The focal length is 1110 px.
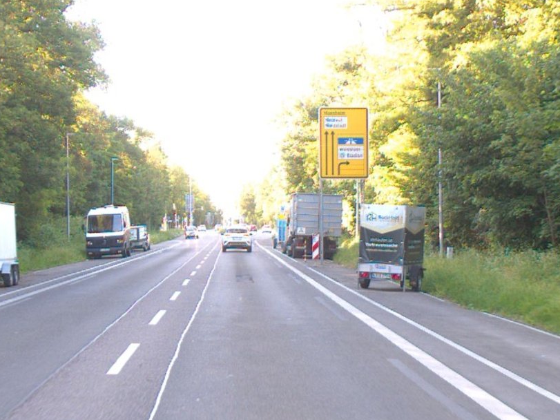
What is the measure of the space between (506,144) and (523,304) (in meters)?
21.2

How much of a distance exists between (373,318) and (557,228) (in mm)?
22269

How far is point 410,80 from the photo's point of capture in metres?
56.9

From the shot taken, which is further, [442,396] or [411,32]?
[411,32]

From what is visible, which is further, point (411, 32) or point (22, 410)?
point (411, 32)

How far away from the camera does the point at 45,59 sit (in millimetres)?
63319

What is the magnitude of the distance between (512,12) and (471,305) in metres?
32.8

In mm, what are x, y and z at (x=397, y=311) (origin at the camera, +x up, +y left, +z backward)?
(-1885, -2288, -21779)

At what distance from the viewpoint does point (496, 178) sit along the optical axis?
136 ft

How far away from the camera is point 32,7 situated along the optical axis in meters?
66.2

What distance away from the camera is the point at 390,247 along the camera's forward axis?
28.8 meters

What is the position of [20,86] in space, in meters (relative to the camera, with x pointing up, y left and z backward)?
(6.72, 14.79, -63.26)

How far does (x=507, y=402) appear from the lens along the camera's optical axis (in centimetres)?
1030

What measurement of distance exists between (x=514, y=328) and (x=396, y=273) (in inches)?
407

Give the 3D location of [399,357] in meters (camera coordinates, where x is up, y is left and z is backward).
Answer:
(-1.72, -1.46, -13.64)

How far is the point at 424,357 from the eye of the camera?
1373cm

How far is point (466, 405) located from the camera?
9971mm

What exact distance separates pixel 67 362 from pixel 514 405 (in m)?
5.44

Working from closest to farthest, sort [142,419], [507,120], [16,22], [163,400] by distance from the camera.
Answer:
[142,419] → [163,400] → [507,120] → [16,22]

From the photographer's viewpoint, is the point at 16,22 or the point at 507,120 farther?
the point at 16,22

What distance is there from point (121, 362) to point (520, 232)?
3117cm

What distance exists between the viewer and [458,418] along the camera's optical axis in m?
9.35

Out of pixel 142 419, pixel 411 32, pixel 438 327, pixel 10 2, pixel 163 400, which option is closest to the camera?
pixel 142 419
